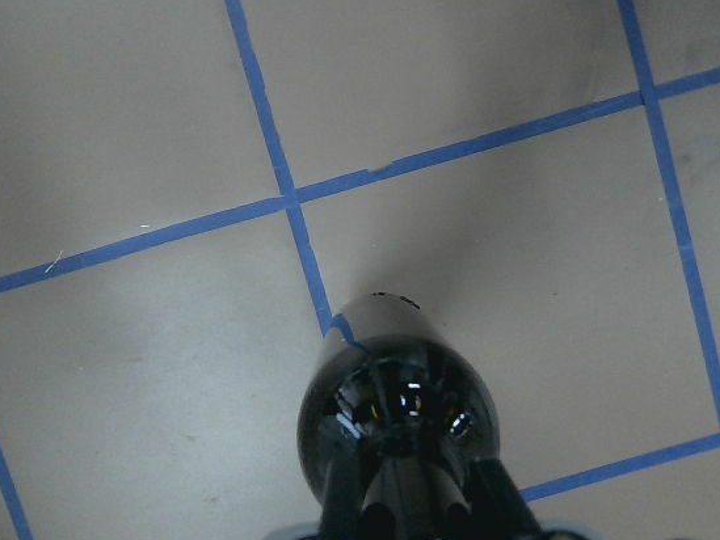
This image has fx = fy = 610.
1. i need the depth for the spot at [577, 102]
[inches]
15.4 inches
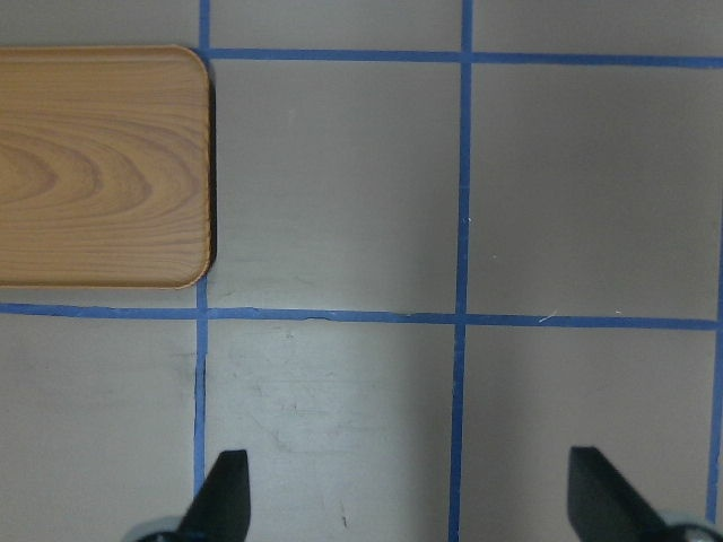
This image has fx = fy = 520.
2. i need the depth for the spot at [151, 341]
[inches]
19.5 inches
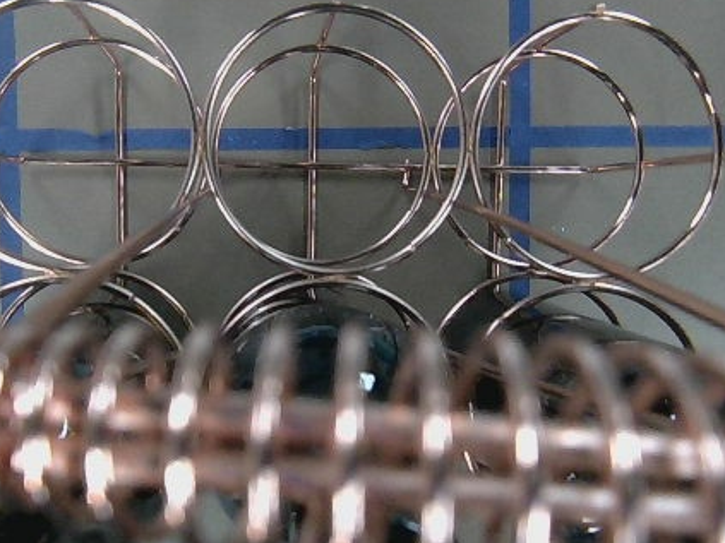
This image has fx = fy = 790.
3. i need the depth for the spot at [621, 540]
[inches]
4.7 inches
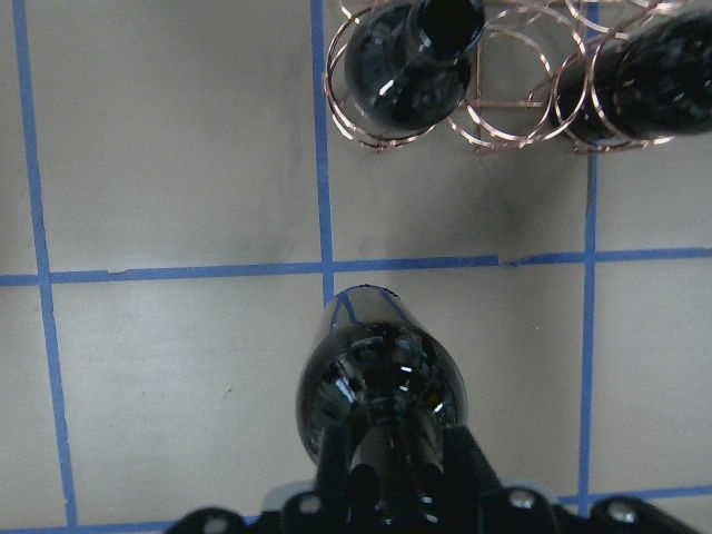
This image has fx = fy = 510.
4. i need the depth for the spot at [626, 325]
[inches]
18.9 inches
